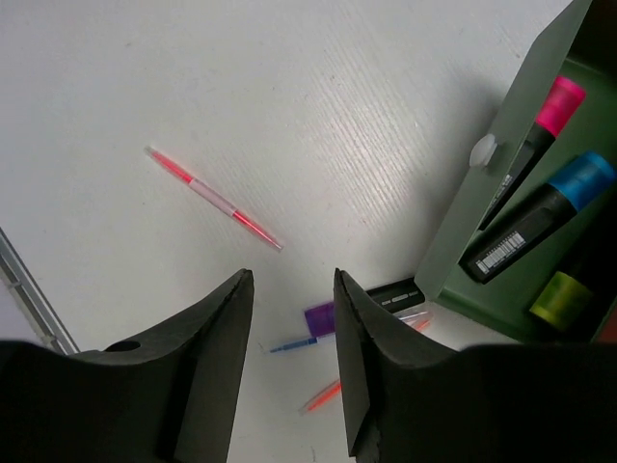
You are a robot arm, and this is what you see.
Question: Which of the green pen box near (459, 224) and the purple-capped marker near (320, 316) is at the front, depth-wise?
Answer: The green pen box.

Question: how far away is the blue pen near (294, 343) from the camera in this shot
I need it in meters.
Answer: 0.348 m.

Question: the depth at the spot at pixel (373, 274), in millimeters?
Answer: 341 mm.

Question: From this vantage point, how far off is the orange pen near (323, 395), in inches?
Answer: 13.8 in.

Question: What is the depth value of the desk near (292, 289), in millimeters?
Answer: 347 mm.

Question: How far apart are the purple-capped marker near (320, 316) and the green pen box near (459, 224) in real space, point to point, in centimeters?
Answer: 15.9 cm.

